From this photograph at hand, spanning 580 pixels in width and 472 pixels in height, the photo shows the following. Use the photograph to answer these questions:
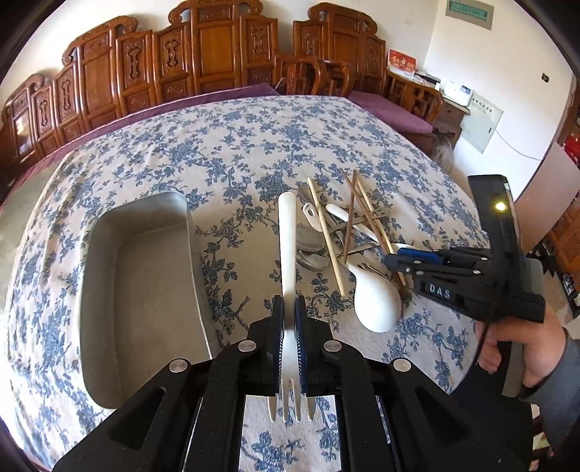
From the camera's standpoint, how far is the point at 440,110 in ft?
2.88

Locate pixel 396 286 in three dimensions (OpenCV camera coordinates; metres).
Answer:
(0.121, 0.045, 0.231)

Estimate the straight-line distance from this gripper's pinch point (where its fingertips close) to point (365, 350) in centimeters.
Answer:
11.2

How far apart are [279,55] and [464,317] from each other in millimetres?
1330

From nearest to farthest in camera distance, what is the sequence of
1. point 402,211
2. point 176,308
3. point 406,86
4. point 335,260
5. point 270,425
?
point 270,425 → point 176,308 → point 335,260 → point 402,211 → point 406,86

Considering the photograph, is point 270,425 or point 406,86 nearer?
point 270,425

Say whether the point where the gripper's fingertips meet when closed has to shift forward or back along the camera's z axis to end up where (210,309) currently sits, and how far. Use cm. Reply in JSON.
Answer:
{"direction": "forward", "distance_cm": 6.8}

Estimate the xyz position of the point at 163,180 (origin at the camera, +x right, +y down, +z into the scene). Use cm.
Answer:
(-20.2, -10.6, 30.5)

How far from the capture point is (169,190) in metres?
0.29

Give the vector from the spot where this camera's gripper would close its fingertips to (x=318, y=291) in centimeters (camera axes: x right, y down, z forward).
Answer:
(2.9, 0.9, 9.1)

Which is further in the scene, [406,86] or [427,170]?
[406,86]

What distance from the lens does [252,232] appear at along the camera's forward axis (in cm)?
25.8

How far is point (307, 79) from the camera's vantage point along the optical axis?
2.405 ft

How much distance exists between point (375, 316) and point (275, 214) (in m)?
0.17

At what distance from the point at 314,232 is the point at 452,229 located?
245 millimetres

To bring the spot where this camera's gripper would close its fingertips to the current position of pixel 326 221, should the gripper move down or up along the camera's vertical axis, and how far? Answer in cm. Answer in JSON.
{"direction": "up", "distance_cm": 6.7}

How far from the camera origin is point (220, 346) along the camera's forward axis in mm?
179

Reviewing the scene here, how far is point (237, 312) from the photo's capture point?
20.0 centimetres

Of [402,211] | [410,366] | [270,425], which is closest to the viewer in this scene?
[410,366]

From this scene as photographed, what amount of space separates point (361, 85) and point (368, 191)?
53.88 inches

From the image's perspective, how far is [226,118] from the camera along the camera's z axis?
0.46m

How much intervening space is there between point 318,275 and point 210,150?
300mm

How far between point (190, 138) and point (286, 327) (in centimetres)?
43.4

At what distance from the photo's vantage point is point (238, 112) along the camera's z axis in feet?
1.59

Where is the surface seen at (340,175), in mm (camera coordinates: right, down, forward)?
(82, -117, 344)

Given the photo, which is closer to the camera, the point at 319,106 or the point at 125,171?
the point at 125,171

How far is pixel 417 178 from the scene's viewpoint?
1.230ft
